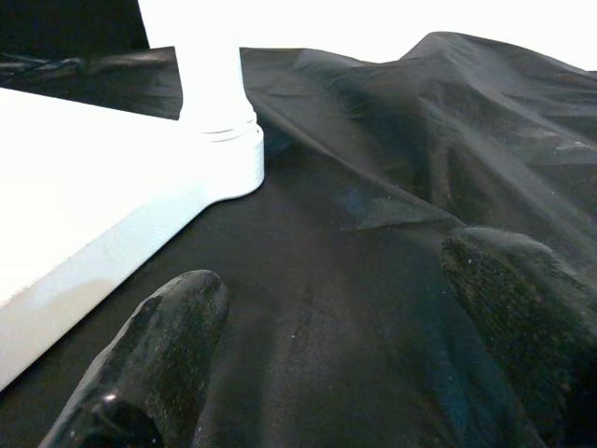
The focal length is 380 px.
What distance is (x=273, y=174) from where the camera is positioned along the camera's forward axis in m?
0.282

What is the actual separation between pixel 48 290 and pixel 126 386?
116 millimetres

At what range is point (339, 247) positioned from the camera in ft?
0.719

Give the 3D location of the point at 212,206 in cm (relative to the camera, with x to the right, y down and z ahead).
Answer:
(-5.8, -0.8, 25.3)

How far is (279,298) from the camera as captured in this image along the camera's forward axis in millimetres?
186

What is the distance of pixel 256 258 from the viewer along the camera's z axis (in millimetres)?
212

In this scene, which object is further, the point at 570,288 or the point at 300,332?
the point at 300,332

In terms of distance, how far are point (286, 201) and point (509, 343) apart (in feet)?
0.633

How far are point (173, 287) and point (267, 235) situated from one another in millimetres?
143

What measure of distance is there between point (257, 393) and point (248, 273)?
0.230ft

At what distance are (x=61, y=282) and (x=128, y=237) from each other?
0.038 metres

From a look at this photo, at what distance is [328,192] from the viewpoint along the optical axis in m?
0.260

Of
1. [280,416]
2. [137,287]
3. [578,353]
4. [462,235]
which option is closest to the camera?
[578,353]

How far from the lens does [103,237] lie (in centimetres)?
17.1

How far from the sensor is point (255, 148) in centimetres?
25.3

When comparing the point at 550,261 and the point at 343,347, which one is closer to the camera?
the point at 550,261

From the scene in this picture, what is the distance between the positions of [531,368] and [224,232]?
0.608ft

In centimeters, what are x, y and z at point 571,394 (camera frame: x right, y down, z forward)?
(4.4, 2.8, 6.1)

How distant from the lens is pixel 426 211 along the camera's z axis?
0.232m

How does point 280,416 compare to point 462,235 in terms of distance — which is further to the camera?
point 280,416

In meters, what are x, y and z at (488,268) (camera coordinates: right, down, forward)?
(0.041, 0.011, 0.081)

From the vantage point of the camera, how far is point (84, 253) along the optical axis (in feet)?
0.535

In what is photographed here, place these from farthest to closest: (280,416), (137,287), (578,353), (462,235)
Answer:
(137,287) → (280,416) → (462,235) → (578,353)
